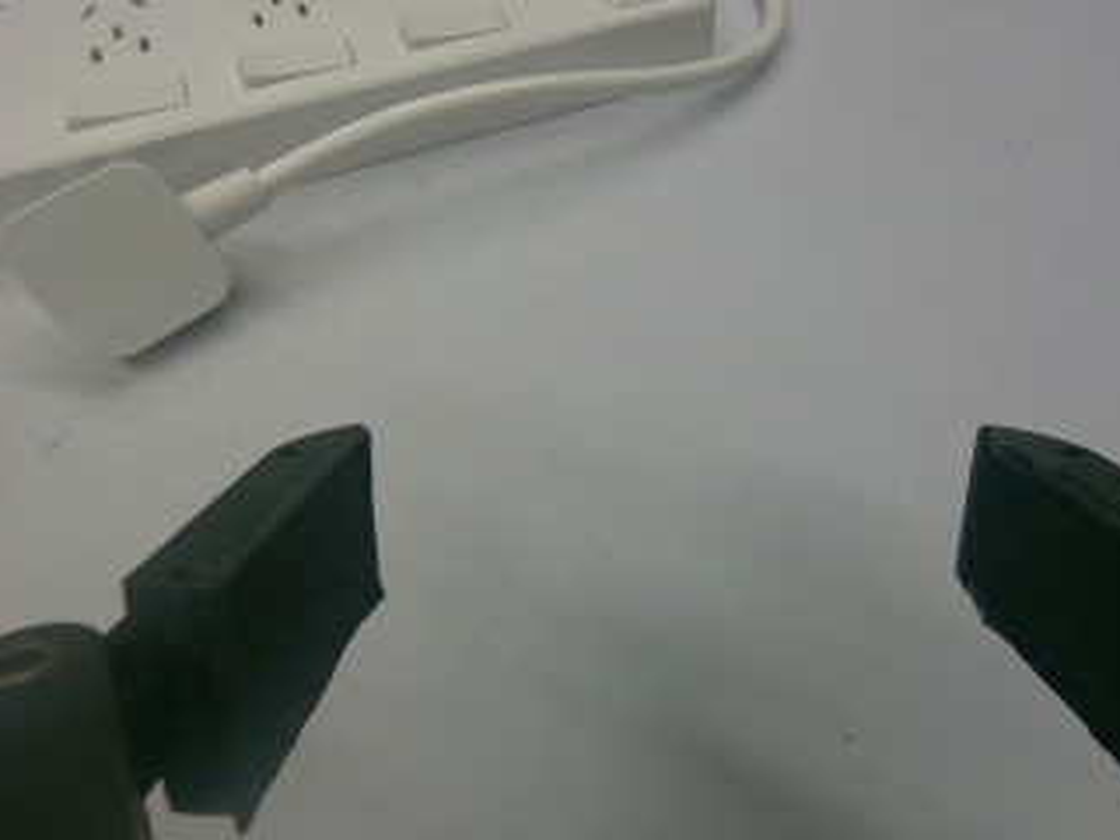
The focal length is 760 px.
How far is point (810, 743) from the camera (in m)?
0.138
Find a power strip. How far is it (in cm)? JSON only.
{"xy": [187, 85], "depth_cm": 20.0}
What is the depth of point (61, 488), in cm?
16.4
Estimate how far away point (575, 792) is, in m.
0.134
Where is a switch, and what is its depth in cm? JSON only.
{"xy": [271, 64], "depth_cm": 20.1}
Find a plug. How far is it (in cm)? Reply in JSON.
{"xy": [110, 253], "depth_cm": 16.5}
